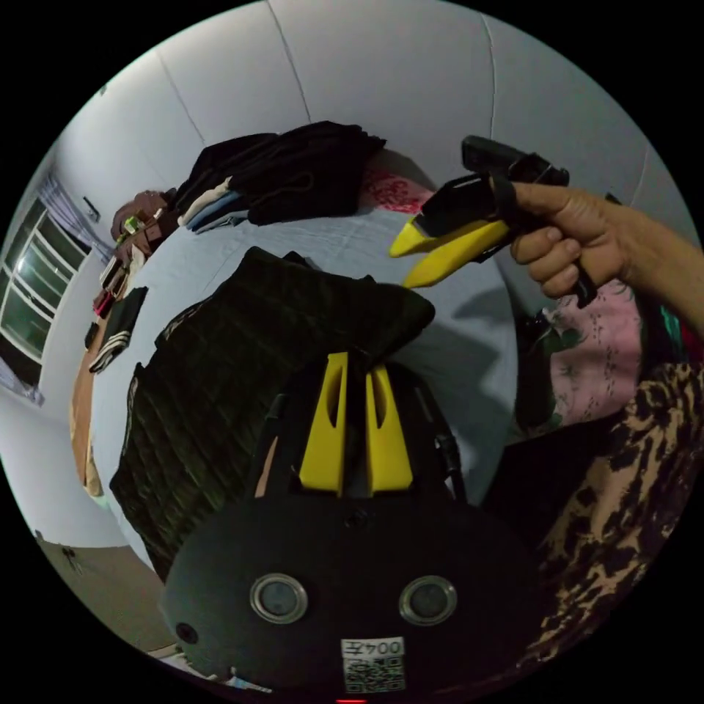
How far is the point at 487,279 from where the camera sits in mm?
322

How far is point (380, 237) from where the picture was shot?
0.395 metres

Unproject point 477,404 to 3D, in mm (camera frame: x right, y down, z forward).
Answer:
(172, 61, 256)

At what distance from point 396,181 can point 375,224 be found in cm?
26.5

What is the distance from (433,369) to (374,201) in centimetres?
47.5

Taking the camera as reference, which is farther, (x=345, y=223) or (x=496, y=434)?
(x=345, y=223)

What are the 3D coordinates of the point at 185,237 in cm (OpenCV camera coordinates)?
(-73.7, -53.8, 62.1)

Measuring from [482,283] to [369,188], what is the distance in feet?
1.445

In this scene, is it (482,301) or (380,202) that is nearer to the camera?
(482,301)

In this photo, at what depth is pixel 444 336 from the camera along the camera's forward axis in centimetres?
29.5

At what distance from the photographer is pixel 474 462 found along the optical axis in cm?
23.1

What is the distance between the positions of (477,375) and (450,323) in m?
0.090

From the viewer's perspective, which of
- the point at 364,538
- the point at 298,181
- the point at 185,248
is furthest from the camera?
the point at 185,248

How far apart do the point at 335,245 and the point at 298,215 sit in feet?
0.555

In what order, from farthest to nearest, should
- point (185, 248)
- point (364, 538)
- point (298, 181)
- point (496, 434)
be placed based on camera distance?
point (185, 248), point (298, 181), point (496, 434), point (364, 538)

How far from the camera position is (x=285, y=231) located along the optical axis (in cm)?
46.4

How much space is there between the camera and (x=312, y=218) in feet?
1.511

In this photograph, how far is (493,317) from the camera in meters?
0.295

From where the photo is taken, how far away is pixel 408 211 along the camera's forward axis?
422 mm

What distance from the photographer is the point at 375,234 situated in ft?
1.317

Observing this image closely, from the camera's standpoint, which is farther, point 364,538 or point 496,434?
point 496,434

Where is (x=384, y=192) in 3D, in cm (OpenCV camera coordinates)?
(8.6, -47.5, 46.7)

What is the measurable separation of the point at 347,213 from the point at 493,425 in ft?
1.770
